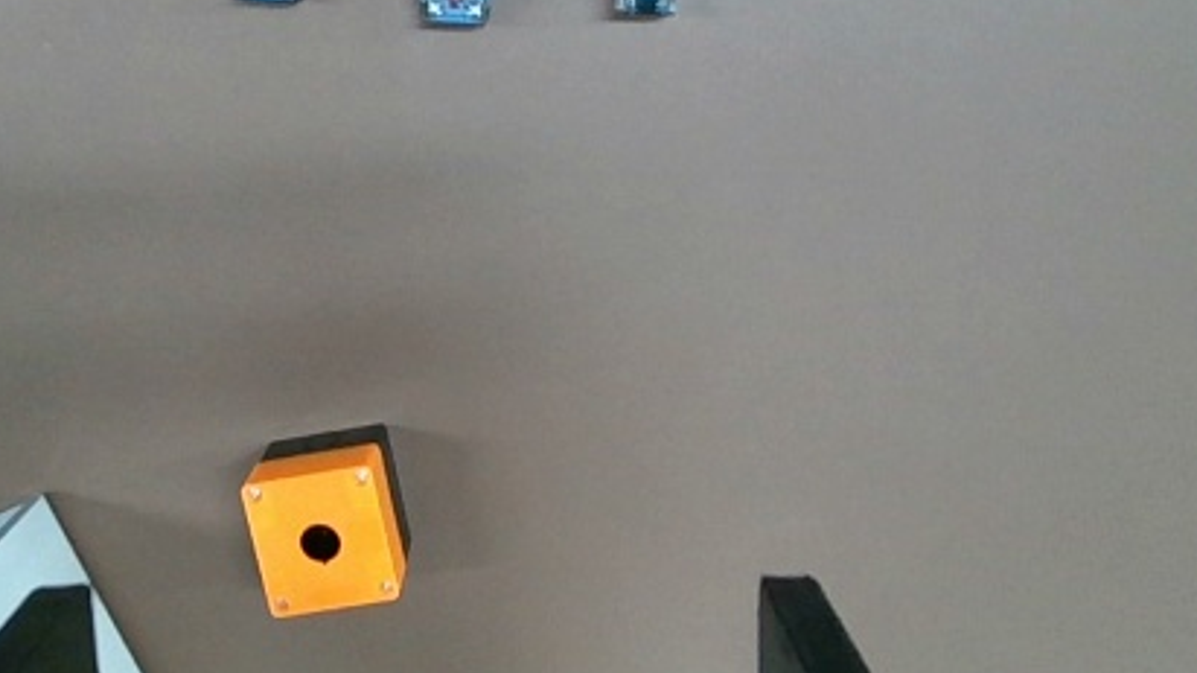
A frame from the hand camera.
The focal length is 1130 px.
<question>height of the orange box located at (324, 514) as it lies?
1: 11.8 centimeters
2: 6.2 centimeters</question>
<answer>2: 6.2 centimeters</answer>
